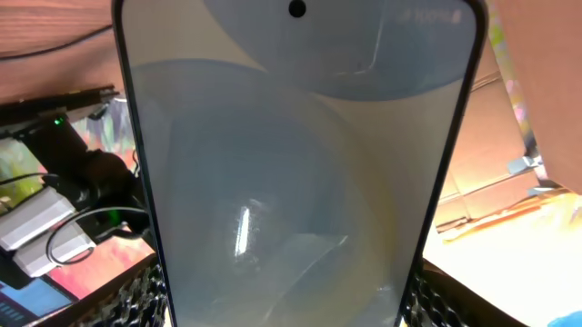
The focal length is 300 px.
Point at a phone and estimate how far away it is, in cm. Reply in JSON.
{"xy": [297, 95], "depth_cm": 6.7}
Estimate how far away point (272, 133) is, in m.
0.07
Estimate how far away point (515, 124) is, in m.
0.85
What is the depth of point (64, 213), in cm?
43.2
